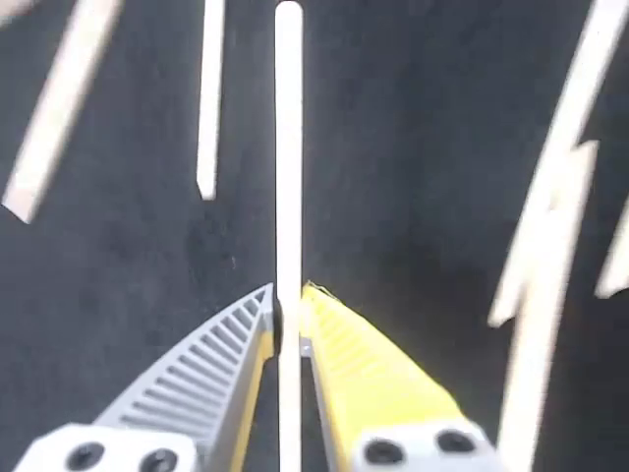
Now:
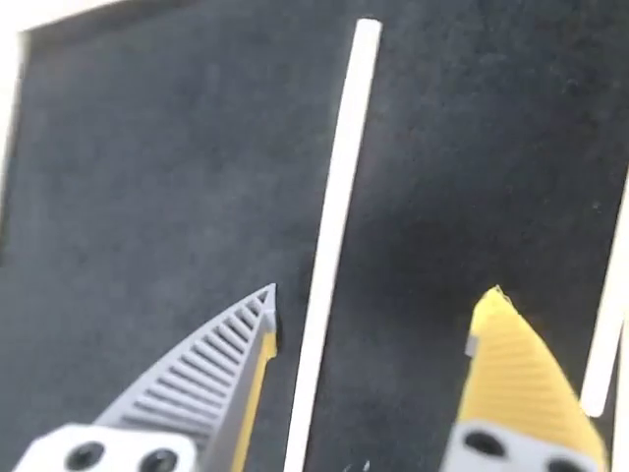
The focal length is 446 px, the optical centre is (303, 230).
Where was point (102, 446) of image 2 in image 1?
on the gripper
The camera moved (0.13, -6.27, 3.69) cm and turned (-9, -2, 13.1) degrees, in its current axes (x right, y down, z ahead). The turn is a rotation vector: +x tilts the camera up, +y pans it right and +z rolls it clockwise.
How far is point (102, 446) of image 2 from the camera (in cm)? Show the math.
In image 1: it moves with the camera, so can't triangulate
Depth ≈ 7.2 cm
